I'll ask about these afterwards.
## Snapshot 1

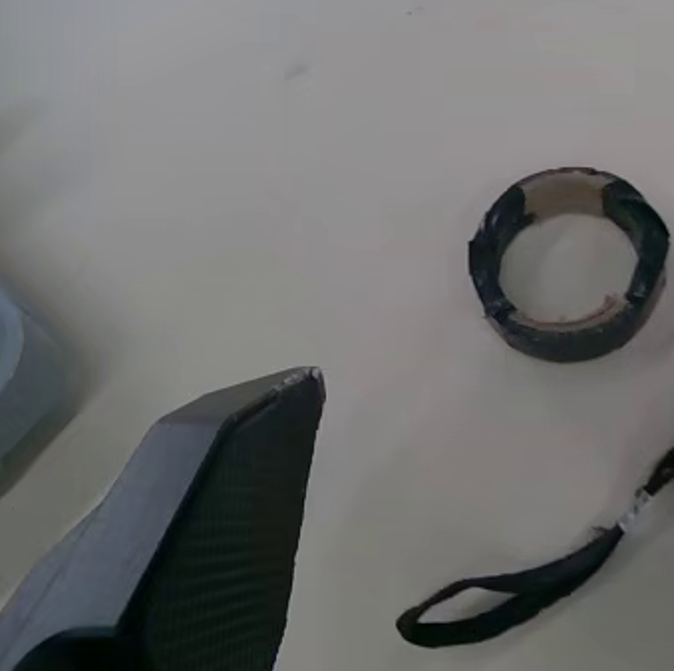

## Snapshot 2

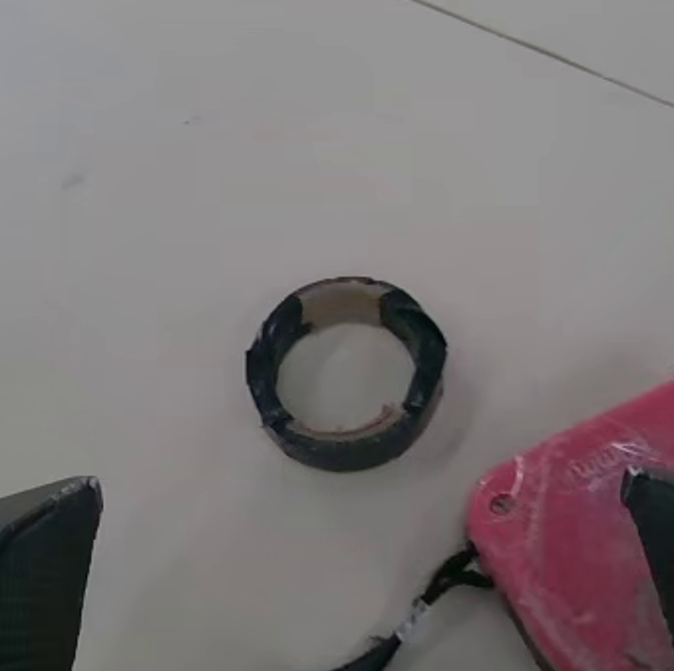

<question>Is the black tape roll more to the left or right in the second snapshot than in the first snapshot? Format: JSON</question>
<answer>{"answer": "left"}</answer>
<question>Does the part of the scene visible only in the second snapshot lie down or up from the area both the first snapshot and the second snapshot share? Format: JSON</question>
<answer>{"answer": "up"}</answer>
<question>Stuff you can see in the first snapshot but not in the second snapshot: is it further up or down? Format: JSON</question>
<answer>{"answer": "down"}</answer>
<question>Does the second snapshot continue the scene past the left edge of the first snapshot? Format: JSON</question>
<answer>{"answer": "no"}</answer>
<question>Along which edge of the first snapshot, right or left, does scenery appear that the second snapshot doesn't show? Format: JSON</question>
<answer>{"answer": "left"}</answer>
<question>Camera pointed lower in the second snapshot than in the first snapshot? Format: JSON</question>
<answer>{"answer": "no"}</answer>
